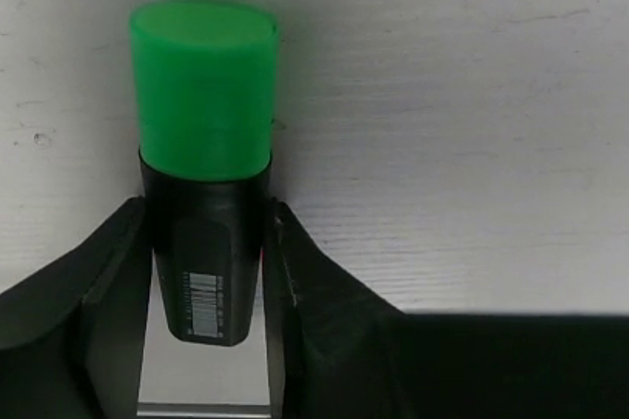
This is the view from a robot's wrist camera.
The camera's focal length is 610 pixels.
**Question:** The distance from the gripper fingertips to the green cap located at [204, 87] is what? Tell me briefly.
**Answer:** I'd put it at 5.0 cm.

